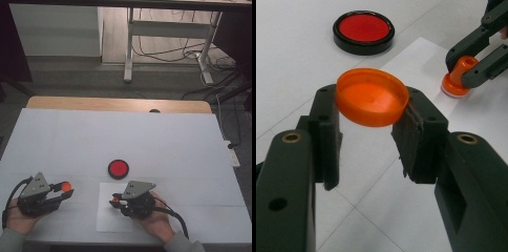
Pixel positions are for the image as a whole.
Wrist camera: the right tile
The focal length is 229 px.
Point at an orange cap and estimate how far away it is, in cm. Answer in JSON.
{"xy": [370, 97], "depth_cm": 10.0}
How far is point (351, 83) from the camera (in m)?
0.104
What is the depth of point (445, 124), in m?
0.081
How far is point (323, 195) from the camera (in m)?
0.156
